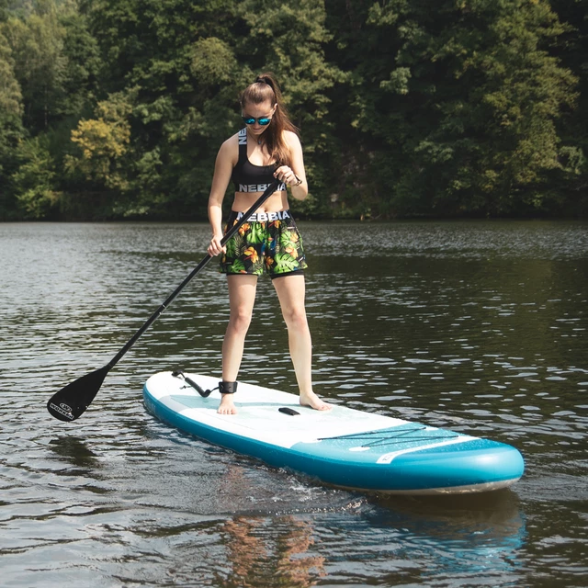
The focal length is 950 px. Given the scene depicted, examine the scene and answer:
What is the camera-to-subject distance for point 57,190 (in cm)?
7619

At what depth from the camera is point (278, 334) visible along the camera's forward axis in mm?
11875

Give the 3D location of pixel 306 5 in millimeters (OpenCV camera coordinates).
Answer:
(775, -18049, 59375)

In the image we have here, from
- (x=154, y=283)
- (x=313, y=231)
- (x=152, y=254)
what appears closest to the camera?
(x=154, y=283)

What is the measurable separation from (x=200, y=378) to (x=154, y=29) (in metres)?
65.4

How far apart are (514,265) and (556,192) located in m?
30.5

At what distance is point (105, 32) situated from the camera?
7312 cm

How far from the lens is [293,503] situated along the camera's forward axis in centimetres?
508

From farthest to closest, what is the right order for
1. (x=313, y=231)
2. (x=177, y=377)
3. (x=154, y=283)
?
(x=313, y=231) > (x=154, y=283) > (x=177, y=377)

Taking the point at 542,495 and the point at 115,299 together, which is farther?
the point at 115,299

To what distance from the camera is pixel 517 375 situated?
8.75 metres

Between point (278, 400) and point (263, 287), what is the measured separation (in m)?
12.0

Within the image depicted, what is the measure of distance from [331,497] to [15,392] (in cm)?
402

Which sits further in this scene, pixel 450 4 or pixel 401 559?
pixel 450 4

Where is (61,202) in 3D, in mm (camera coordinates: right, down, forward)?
(-18300, -7183, 74688)

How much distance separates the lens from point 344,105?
61.9 meters

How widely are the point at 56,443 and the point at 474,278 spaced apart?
13.1m

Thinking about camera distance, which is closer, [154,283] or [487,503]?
[487,503]

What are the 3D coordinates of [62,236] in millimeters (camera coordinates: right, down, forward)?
(-10468, -2601, 43062)

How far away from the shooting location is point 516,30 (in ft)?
165

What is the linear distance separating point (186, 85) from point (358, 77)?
14328mm

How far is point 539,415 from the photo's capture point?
7066 mm

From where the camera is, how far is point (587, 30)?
51.9 metres
